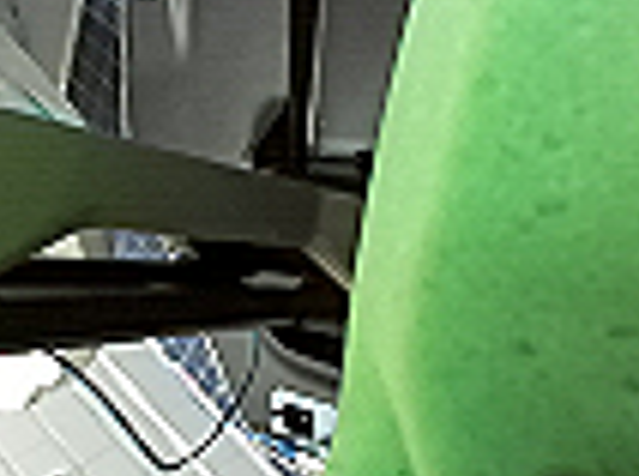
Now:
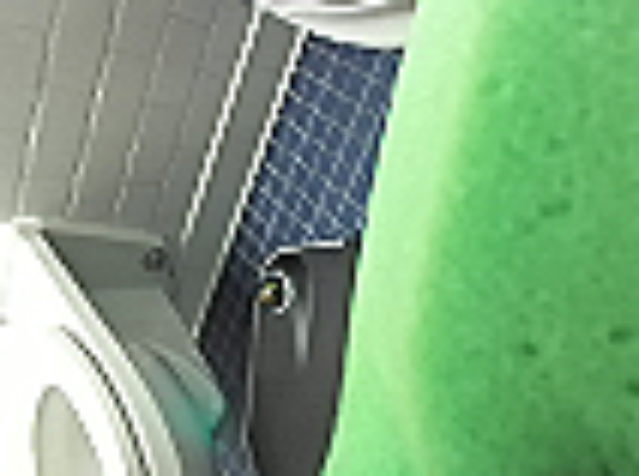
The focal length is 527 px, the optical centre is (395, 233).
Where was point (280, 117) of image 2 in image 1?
out of view
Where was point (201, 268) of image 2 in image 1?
[56, 10]
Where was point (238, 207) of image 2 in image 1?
out of view
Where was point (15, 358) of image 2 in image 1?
out of view
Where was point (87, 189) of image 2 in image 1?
out of view
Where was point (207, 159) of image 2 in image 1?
out of view
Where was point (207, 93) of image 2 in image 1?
out of view
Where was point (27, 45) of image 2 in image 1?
out of view
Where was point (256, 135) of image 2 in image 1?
out of view
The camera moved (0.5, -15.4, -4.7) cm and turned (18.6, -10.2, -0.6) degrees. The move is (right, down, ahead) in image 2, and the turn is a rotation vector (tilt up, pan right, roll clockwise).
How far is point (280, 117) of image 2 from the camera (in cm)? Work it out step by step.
In image 1: out of view, so can't triangulate
Depth ~ 109.7 cm
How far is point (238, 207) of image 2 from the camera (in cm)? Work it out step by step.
In image 1: out of view, so can't triangulate
Depth ~ 117.9 cm
